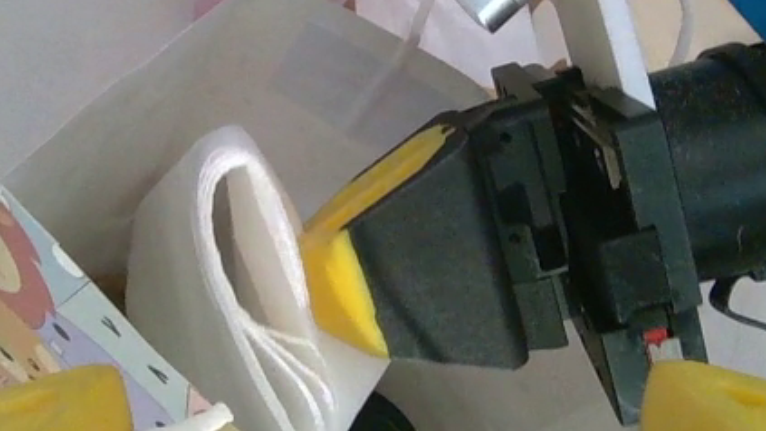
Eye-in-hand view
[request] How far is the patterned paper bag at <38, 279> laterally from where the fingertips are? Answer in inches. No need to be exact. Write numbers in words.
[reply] Left: three inches
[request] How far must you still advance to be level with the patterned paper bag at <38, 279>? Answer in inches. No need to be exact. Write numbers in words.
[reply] Three inches
